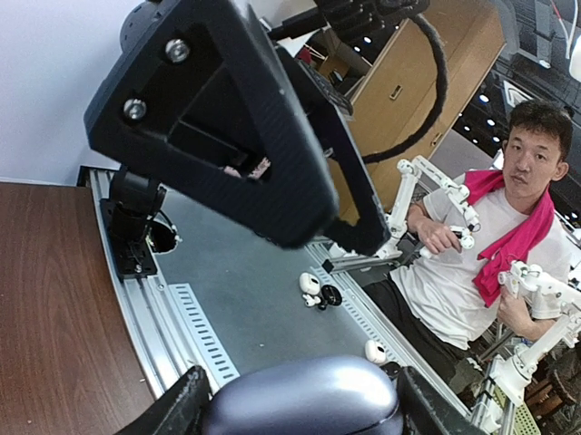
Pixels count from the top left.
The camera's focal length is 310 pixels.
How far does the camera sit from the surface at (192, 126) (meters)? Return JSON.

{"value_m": 0.115}

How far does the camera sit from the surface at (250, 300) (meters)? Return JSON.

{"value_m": 0.538}

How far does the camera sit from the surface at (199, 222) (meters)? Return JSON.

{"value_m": 0.645}

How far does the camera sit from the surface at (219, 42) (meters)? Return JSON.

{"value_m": 0.067}

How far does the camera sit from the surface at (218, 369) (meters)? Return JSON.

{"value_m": 0.388}

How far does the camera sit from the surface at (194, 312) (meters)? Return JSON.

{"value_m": 0.448}

